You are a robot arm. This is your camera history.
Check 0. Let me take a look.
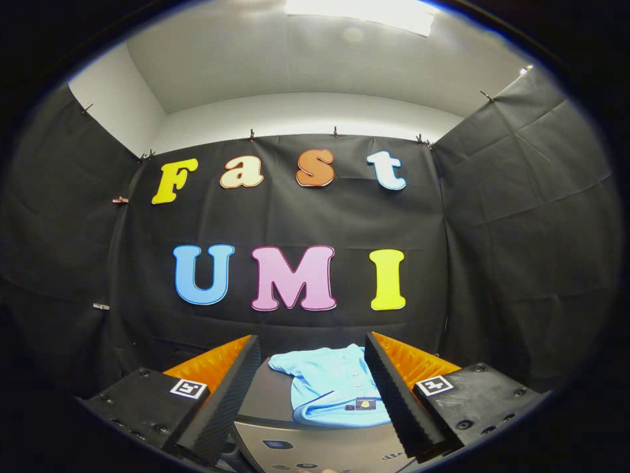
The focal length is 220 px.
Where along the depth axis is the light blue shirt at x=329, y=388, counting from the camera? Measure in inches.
12 inches
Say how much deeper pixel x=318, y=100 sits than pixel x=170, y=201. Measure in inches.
31 inches
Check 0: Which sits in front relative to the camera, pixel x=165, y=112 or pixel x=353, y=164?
pixel x=353, y=164
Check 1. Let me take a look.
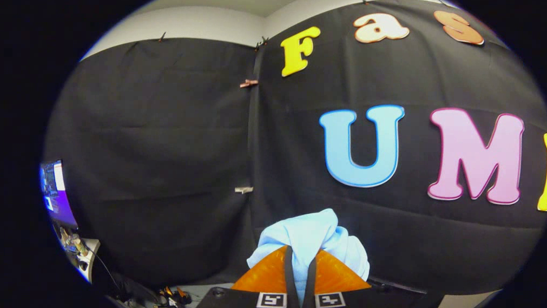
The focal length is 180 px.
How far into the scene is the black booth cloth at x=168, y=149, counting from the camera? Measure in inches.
33 inches
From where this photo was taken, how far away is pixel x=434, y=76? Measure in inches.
13 inches
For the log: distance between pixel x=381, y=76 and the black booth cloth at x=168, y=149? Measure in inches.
41 inches
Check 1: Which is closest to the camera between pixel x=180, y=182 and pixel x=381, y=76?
pixel x=381, y=76
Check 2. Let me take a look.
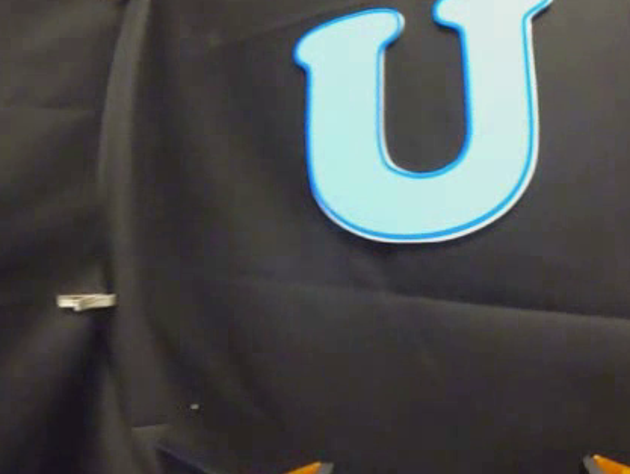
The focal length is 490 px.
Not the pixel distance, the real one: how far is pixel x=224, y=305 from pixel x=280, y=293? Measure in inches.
5 inches
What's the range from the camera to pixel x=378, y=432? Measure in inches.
22 inches
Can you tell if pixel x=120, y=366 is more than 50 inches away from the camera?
nope
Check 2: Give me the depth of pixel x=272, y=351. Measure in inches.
26 inches
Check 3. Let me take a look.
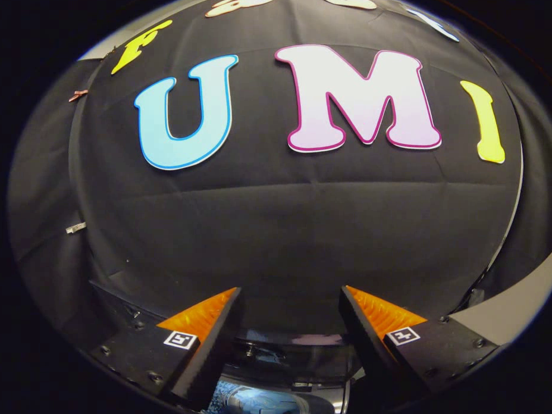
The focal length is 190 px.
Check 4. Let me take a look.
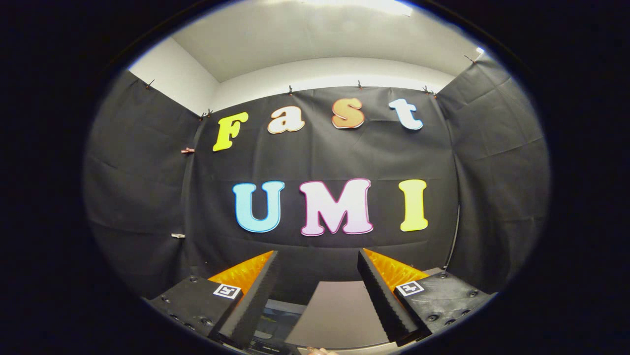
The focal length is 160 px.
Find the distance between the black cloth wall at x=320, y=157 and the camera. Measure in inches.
34 inches
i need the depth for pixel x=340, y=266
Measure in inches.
28 inches
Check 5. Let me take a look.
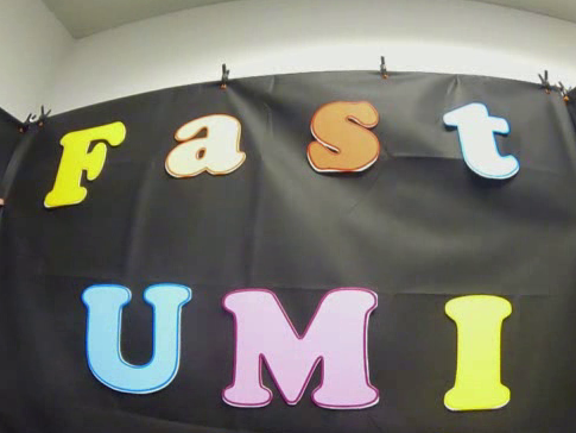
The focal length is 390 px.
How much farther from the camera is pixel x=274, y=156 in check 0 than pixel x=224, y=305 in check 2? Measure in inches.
15 inches
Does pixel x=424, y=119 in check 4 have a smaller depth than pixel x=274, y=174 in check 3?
nope
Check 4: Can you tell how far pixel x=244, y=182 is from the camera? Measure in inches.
35 inches
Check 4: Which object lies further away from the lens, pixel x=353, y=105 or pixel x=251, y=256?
pixel x=353, y=105
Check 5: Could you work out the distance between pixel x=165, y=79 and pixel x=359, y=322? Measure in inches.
64 inches
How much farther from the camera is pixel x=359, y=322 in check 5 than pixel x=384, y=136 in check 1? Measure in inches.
13 inches
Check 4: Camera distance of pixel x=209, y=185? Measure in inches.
36 inches
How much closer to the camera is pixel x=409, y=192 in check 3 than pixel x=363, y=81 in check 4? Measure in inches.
24 inches
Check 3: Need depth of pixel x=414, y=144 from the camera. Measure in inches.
13 inches
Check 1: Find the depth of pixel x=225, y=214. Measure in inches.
40 inches
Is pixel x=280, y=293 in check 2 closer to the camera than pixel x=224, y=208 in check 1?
yep
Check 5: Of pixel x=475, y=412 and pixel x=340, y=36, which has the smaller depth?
pixel x=475, y=412
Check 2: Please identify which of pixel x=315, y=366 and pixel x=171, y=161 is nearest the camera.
pixel x=315, y=366
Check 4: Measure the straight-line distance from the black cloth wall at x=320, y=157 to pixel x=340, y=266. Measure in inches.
26 inches
